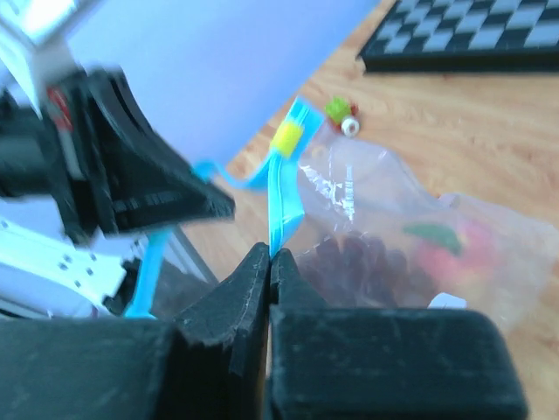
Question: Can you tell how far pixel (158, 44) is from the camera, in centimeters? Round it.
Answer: 64 centimeters, roughly.

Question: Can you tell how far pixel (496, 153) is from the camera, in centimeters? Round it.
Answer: 44 centimeters, roughly.

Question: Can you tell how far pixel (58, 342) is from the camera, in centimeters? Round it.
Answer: 3 centimeters, roughly.

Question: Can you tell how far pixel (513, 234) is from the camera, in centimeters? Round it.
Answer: 38 centimeters, roughly.

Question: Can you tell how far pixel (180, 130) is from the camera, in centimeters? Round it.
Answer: 72 centimeters, roughly.

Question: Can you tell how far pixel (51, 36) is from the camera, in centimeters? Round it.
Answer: 19 centimeters, roughly.

